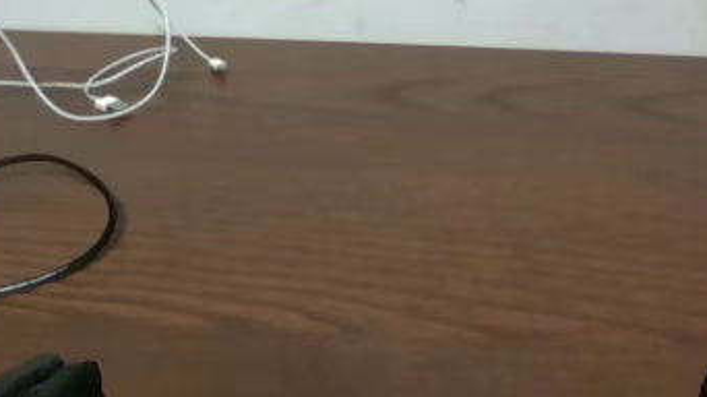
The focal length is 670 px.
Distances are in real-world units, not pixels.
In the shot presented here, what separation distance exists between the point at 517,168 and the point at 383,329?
0.167 metres

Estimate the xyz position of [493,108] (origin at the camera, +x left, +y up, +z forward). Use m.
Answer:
(-0.107, 0.069, 0.504)

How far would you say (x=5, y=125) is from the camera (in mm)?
497

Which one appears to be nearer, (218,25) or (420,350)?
(420,350)

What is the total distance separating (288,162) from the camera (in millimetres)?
451

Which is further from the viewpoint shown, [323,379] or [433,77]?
[433,77]

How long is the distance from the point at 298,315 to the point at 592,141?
25.2cm

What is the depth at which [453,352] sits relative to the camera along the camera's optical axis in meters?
0.313

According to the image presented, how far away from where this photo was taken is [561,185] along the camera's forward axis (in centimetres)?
42.1

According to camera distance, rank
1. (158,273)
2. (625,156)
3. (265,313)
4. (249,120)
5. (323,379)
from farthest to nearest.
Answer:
(249,120)
(625,156)
(158,273)
(265,313)
(323,379)

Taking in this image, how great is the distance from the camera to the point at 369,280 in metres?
0.356

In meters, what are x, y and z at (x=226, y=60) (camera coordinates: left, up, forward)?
(0.108, 0.119, 0.583)

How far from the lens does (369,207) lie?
407 mm

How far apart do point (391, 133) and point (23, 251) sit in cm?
24.0

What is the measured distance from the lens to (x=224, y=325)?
1.089 feet

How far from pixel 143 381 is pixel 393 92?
0.303 meters

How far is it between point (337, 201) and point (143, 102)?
0.199m

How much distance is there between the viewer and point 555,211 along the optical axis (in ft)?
1.307

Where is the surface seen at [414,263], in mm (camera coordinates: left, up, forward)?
(-34, -35, 366)

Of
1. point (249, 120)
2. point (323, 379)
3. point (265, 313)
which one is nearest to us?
point (323, 379)

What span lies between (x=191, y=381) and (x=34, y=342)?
81 millimetres

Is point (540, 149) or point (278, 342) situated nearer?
point (278, 342)

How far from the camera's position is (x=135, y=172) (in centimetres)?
44.3
